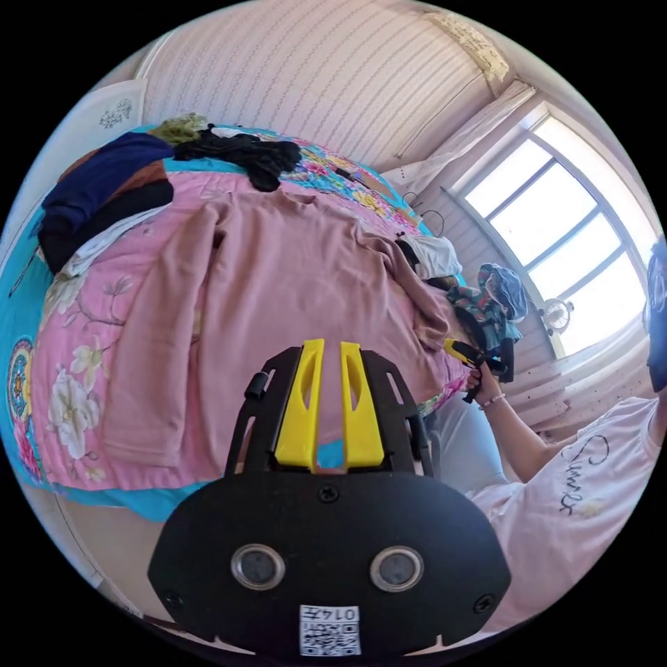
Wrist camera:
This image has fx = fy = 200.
Prompt: What is the Euclidean distance between the spot at pixel (355, 276) and the spot at pixel (479, 231) (m)?
Response: ~1.69 m

Prompt: Less than 3 m from the camera: is that where the spot at pixel (454, 217) is? (Y/N)
Response: Y

Prompt: What's the camera depth reading for the spot at pixel (457, 196) (m)?
Response: ~1.43 m

Prompt: What's the distance between the spot at pixel (454, 217) and the spot at pixel (457, 196) (m)?
Response: ~0.30 m

Prompt: please estimate depth for the spot at pixel (229, 363)
Answer in m.
Response: ~0.24 m

Prompt: distance camera the spot at pixel (355, 276)
Answer in m.
Response: ~0.46 m

